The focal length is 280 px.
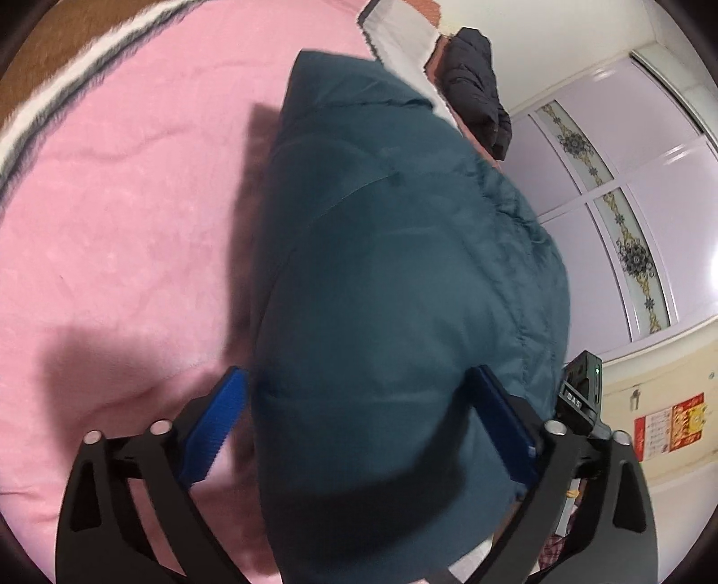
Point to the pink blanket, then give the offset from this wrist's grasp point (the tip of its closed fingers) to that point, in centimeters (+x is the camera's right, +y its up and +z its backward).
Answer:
[126,216], offset (-11.4, 7.3, 3.2)

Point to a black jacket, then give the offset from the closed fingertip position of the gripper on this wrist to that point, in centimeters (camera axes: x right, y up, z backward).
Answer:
[476, 86], offset (42.0, 76.1, -57.7)

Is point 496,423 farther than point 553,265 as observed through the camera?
No

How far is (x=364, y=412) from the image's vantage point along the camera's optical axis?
8.4cm

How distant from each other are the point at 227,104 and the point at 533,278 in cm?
24.3

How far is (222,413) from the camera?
82 mm

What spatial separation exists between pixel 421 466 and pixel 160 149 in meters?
0.204

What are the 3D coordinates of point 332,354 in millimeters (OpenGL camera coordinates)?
(-8, -20, -88)

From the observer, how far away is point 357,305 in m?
0.092

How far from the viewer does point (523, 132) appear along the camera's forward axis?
4.471 feet

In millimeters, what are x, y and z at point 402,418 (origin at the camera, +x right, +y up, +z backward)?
(15, -42, -85)

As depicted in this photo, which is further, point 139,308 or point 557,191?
point 557,191

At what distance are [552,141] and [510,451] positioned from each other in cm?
190.4

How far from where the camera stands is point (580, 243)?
1.082 metres

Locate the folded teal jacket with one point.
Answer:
[395,288]

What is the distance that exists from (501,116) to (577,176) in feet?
2.502

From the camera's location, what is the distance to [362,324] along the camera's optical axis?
0.090 metres

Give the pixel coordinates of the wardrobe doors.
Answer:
(628, 180)

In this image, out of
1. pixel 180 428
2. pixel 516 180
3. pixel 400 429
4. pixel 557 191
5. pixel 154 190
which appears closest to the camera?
pixel 180 428

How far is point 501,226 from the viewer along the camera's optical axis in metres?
0.140

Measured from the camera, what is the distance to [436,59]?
78.5cm
